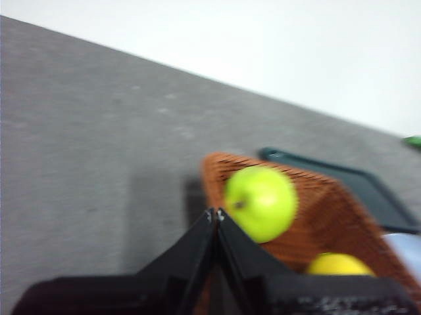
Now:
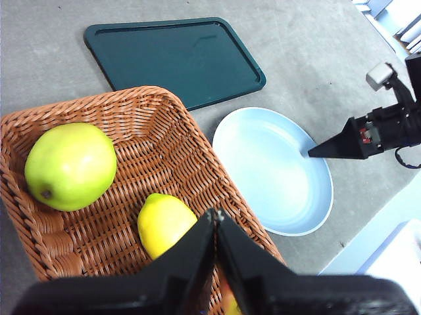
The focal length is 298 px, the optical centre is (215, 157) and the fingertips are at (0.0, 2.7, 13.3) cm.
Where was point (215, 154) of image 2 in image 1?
[386, 242]
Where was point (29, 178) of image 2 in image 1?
[230, 186]
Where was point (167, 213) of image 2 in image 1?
[345, 267]
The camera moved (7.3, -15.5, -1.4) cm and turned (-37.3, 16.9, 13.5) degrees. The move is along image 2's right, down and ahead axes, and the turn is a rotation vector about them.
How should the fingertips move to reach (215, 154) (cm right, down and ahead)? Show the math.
Same point in image 1: (386, 242)
Lens distortion: small
Without the rotation = (386, 242) rotated by (37.3, -16.9, -13.5) degrees = (280, 11)
Shift in y = 11 - 154 = -143 px
Pixels from centre = 11 - 157 = -146 px
Depth = (focal length * move down - pixels from centre * move ahead) / shift = (298 * (-15.5) - (-146) * (-1.4)) / (-143) = (-4619 - 204.4) / (-143) = -4823.4 / (-143) = 33.7 cm
Right of the camera = (x - centre x) * depth / focal length = (215 - 215) * 33.7 / 298 = 0.0 cm
Down from the camera = (y - centre y) * depth / focal length = (154 - 157) * 33.7 / 298 = -0.3 cm
Offset = (right, down, depth) - fingertips = (0.0, -0.3, 33.7) - (0.0, 2.7, 13.3) = (0.0, -3.0, 20.4) cm
Between the fingers? no
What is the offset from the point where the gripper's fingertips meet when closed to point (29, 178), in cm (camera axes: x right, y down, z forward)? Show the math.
Same point in image 1: (230, 186)
Lens distortion: small
Without the rotation = (230, 186) rotated by (37.3, -16.9, -13.5) degrees = (113, -23)
Shift in y = -23 - 178 = -201 px
Pixels from centre = -23 - 157 = -180 px
Depth = (focal length * move down - pixels from centre * move ahead) / shift = (298 * (-15.5) - (-180) * (-1.4)) / (-201) = (-4619 - 252) / (-201) = -4871 / (-201) = 24.2 cm
Right of the camera = (x - centre x) * depth / focal length = (29 - 215) * 24.2 / 298 = -15.1 cm
Down from the camera = (y - centre y) * depth / focal length = (178 - 157) * 24.2 / 298 = 1.7 cm
Offset = (right, down, depth) - fingertips = (-15.1, 1.7, 24.2) - (0.0, 2.7, 13.3) = (-15.1, -1.0, 10.9) cm
Between the fingers? no
